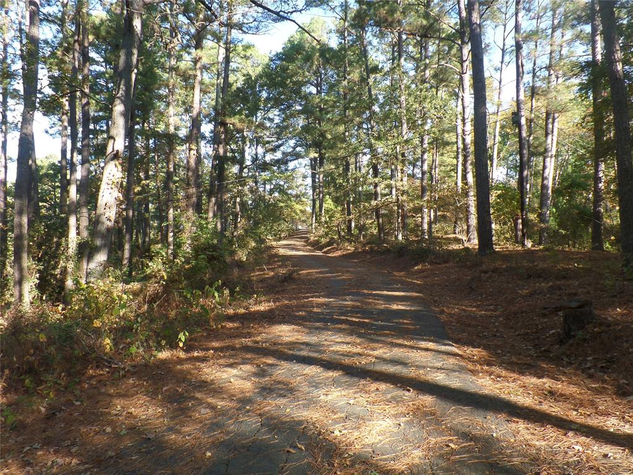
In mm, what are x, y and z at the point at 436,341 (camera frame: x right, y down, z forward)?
(1782, 1552, 4953)

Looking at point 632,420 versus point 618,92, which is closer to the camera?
point 632,420

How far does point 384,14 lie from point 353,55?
335 inches

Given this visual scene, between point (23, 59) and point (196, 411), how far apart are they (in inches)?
419

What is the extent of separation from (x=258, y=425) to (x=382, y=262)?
1296 centimetres

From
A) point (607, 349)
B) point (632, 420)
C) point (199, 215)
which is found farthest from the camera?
point (199, 215)

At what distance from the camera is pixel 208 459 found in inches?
102

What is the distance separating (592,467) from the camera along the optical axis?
7.58 feet

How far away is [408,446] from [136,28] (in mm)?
9284

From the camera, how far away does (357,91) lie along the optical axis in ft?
64.9

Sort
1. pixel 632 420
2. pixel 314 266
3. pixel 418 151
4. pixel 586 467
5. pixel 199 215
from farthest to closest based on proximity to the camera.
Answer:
pixel 418 151 > pixel 314 266 > pixel 199 215 > pixel 632 420 > pixel 586 467

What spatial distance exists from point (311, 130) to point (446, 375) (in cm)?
2081

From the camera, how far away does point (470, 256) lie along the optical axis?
1078cm

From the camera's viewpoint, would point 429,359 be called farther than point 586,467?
Yes

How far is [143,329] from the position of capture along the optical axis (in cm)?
527

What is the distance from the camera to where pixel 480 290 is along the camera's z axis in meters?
8.05

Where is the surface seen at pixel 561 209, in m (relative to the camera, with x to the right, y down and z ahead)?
(12.63, -1.42, 17.12)

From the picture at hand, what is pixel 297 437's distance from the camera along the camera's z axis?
9.22 ft

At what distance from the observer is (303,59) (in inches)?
914

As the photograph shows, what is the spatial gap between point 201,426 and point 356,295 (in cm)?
570

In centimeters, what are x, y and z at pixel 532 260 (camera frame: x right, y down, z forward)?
(570, 61, 877)

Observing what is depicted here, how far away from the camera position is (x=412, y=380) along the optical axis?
12.2 ft

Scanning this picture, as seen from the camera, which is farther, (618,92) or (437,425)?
(618,92)
